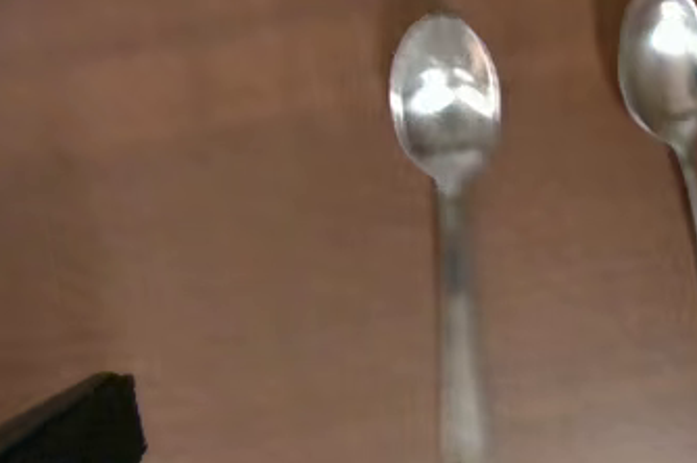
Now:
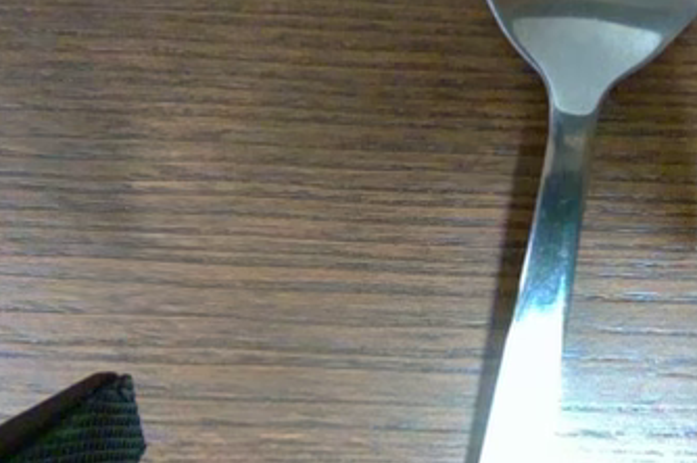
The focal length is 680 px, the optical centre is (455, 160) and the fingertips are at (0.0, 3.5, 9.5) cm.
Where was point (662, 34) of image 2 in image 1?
[476, 151]
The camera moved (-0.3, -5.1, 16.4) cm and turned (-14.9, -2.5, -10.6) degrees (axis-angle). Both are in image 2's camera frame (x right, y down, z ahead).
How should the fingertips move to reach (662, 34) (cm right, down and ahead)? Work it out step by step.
Same point in image 1: (476, 151)
Lens distortion: small
With the camera's turn undone = (476, 151) rotated by (14.9, 2.5, 10.6) degrees = (525, -23)
Disparity in x = 525 - 662 = -137 px
Pixels from centre = 525 - 455 = 70 px
Depth = (focal length · move right - pixels from centre · move ahead) / disparity = (680 · (-0.3) - 70 · 16.4) / (-137) = (-204 - 1148) / (-137) = -1352 / (-137) = 9.9 cm
Right of the camera = (x - centre x) · depth / focal length = (662 - 455) · 9.9 / 680 = 3.0 cm
Down from the camera = (y - centre y) · depth / focal length = (34 - 160) · 9.9 / 680 = -1.8 cm
From the fingertips = (right, down, depth) - fingertips = (3.0, -1.8, 9.9) - (0.0, 3.5, 9.5) = (3.0, -5.3, 0.4) cm
Is that point where the fingertips would close? no
